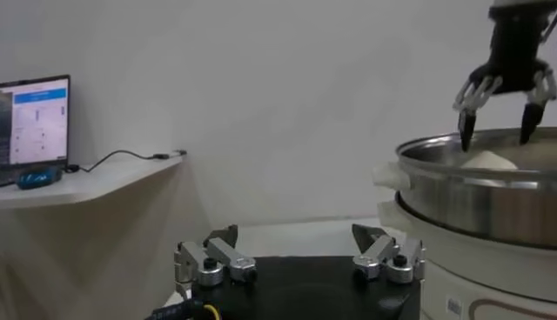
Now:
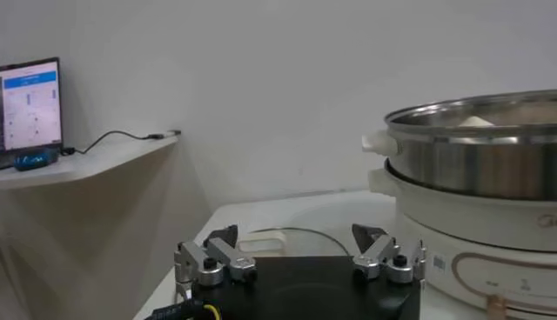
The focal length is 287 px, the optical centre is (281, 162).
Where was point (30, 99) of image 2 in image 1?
[39, 115]
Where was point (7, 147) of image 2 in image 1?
[12, 161]
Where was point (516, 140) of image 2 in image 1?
[536, 185]
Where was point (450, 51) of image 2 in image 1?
[458, 82]
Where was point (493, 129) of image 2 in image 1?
[511, 172]
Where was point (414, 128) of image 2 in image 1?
[427, 165]
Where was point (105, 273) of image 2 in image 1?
[101, 293]
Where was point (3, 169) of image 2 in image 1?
[5, 185]
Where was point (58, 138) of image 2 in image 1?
[63, 154]
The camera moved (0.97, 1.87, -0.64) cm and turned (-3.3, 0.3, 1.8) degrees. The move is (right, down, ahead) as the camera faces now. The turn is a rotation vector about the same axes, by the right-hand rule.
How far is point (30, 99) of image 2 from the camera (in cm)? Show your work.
Same point in image 1: (39, 115)
Lens distortion: small
With the camera's turn undone = (39, 115) rotated by (3.3, -0.3, -1.8) degrees = (32, 105)
Disparity in y = 105 − 99 = 6 px, too small to triangulate
Depth by eye ≈ 75.3 cm
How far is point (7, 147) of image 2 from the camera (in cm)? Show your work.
Same point in image 1: (12, 161)
Lens distortion: small
With the camera's turn undone = (12, 161) rotated by (3.3, -0.3, -1.8) degrees = (9, 153)
Disparity in y = 153 − 147 = 6 px, too small to triangulate
Depth by eye ≈ 75.2 cm
